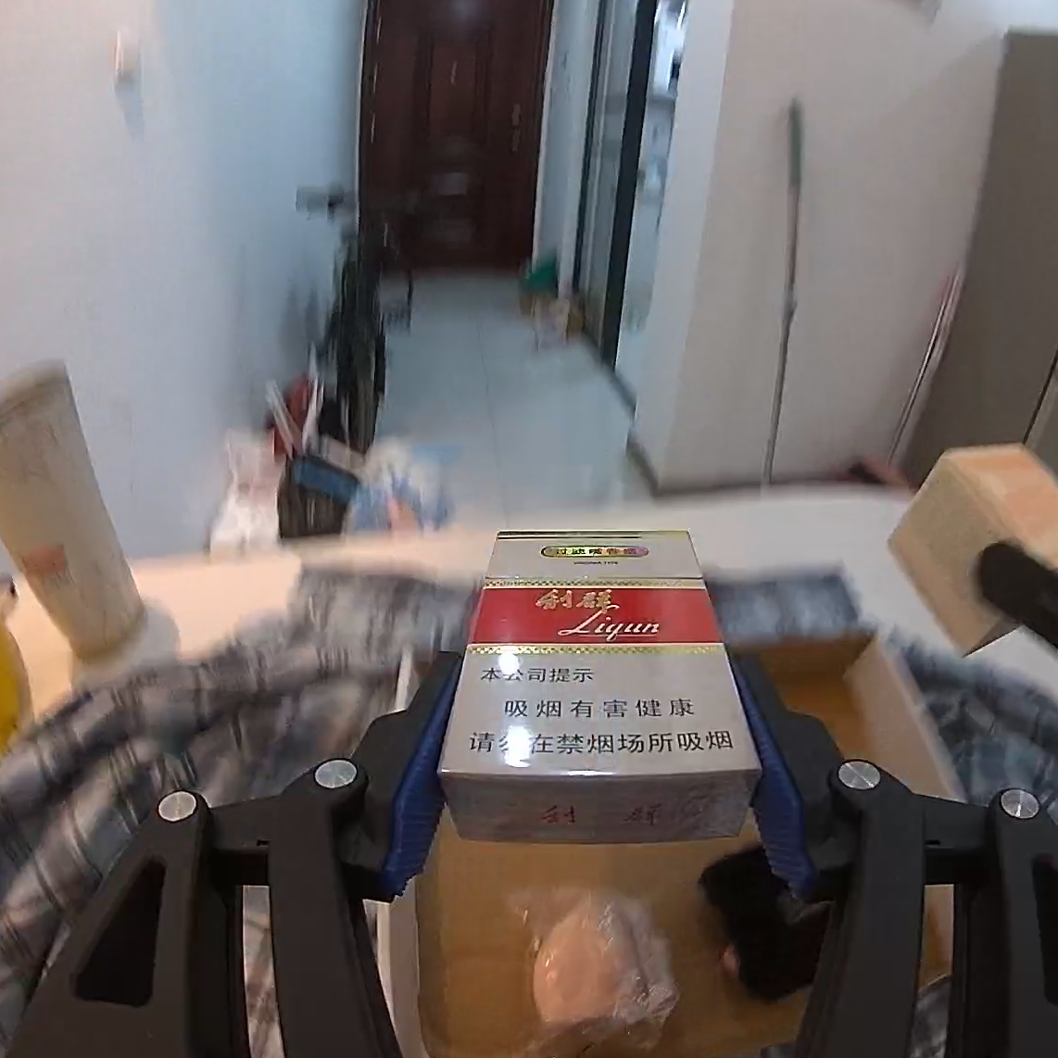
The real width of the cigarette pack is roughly 5.4 cm.
